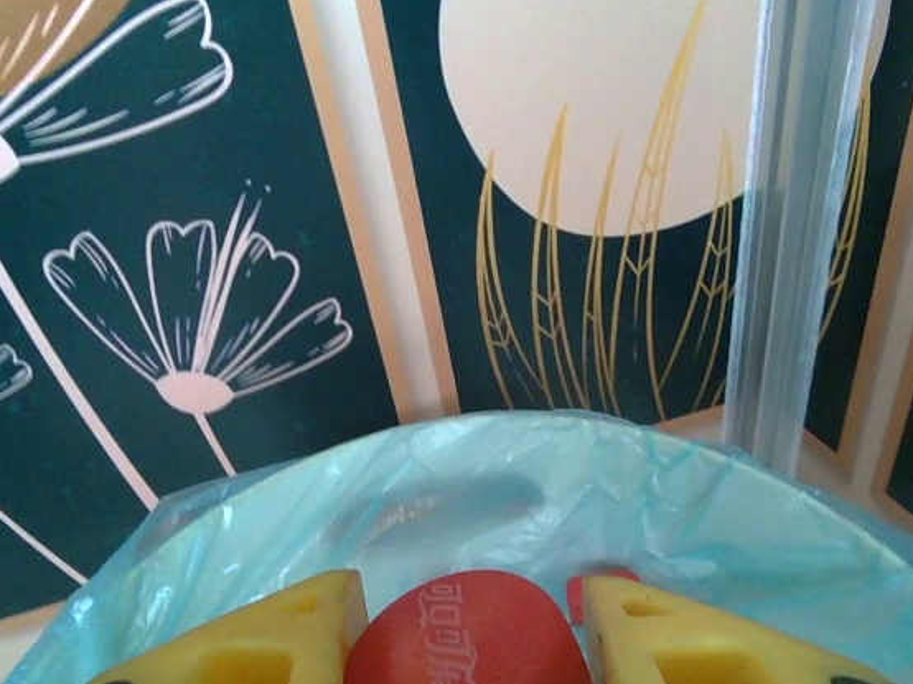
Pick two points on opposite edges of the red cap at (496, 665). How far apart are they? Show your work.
Physical size ≈ 2.6 cm
Edges: (346, 665), (585, 665)
Size in the image = 585 − 346 = 239 px
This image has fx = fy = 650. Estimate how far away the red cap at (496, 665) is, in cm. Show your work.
Distance = focal length × physical size / size in the image = 650 × 2.6 / 239 = 7.1 cm
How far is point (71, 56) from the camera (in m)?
0.292
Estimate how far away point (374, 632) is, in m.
0.074
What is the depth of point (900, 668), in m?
0.158
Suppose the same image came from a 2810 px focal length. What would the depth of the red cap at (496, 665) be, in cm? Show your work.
Distance = focal length × physical size / size in the image = 2810 × 2.6 / 239 = 30.6 cm
